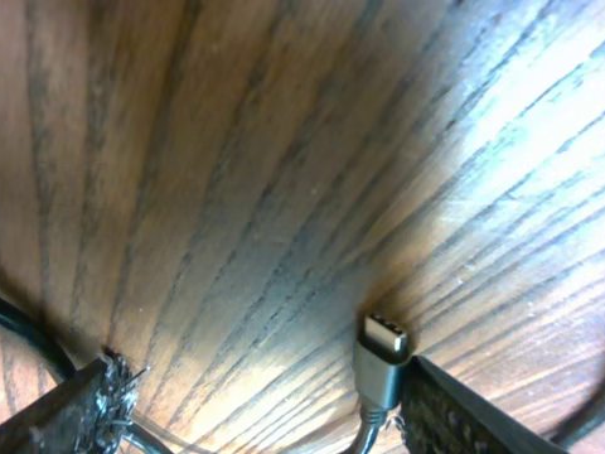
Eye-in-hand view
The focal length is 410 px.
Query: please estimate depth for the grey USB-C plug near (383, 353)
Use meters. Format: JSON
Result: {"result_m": 0.088}
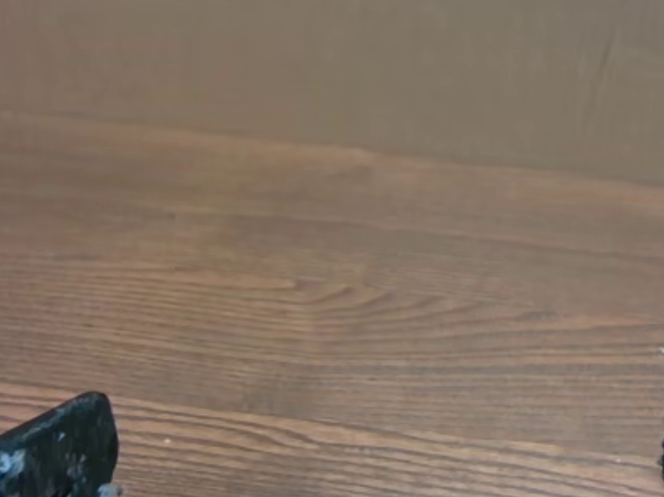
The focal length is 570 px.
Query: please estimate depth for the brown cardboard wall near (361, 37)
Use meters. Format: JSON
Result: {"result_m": 0.563}
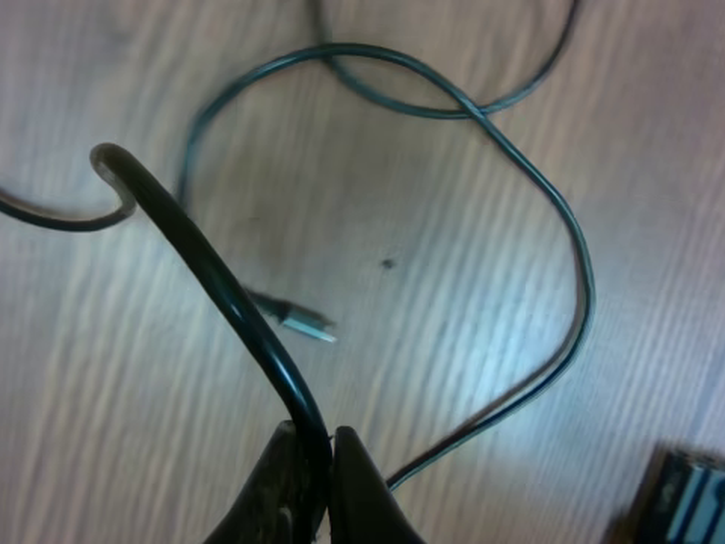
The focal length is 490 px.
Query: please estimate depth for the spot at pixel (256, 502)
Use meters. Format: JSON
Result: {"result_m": 0.062}
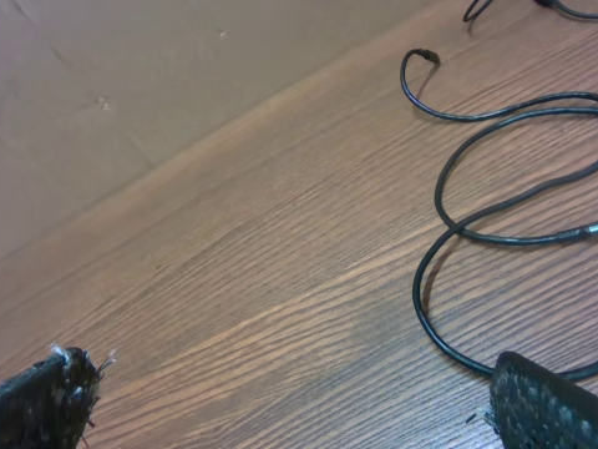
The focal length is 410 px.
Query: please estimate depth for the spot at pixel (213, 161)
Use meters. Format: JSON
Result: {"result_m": 0.545}
